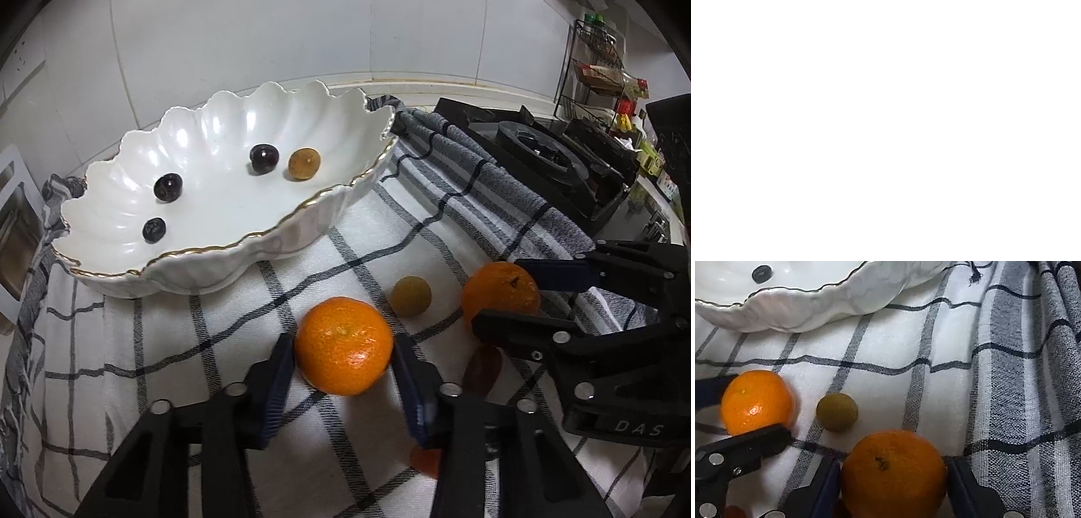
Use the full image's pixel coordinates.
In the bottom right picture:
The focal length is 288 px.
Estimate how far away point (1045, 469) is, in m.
0.114
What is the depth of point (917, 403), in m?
0.158
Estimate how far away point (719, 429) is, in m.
0.170
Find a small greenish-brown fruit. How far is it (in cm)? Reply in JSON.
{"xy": [837, 411], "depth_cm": 15.1}
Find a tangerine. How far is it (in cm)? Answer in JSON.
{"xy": [757, 402], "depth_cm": 14.1}
